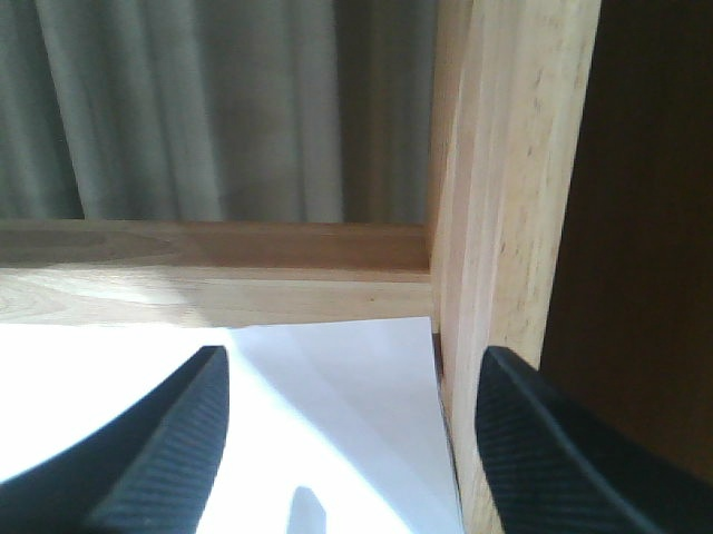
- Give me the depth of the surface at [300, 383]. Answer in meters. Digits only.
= 0.290
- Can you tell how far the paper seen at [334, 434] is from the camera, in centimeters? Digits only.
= 25.9
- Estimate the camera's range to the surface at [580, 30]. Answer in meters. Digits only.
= 0.129
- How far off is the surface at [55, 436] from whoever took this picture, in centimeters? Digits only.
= 26.2
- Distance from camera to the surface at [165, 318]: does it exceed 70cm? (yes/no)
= no
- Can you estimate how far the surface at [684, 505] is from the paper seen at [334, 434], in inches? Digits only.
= 8.2
